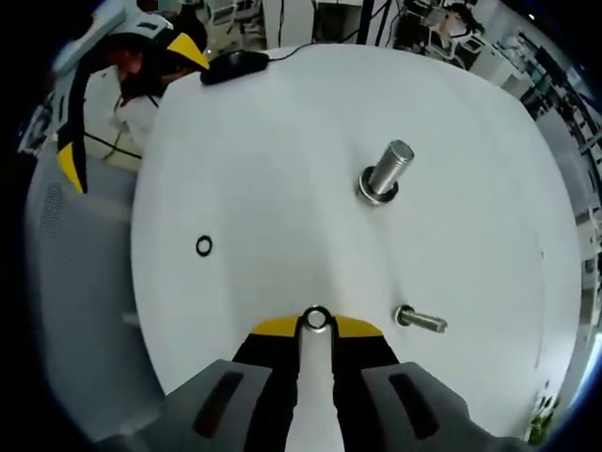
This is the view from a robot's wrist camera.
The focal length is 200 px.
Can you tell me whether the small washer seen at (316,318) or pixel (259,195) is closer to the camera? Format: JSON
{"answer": "small washer seen at (316,318)"}
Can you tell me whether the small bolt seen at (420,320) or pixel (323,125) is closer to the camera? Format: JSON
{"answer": "small bolt seen at (420,320)"}
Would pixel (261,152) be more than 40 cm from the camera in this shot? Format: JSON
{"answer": false}
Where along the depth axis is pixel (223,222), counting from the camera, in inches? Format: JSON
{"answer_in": 6.6}
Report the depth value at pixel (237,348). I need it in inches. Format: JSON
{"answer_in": 5.5}
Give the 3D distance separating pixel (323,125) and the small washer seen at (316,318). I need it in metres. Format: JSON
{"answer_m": 0.187}
